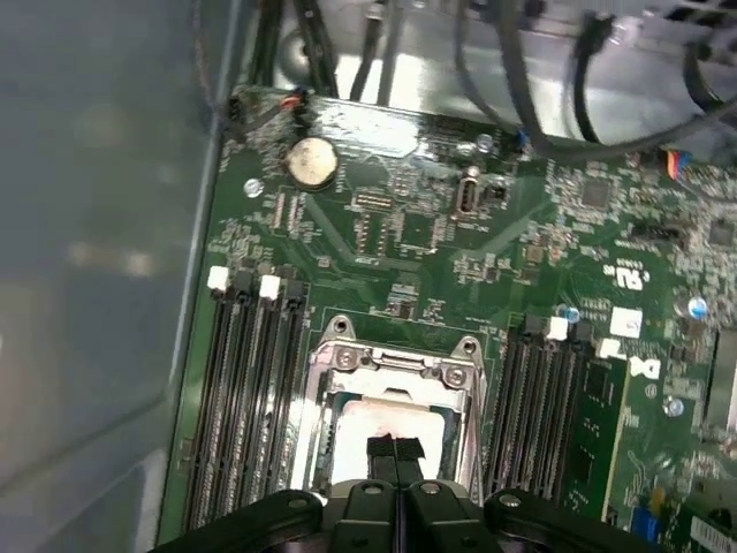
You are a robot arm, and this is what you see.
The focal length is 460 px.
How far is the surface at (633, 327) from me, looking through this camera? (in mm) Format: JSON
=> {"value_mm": 199}
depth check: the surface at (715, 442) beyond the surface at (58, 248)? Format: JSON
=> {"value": true}
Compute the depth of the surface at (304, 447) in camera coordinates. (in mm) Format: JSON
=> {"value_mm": 195}
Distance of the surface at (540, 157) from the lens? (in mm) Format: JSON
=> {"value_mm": 199}
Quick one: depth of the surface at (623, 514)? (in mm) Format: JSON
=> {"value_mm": 200}
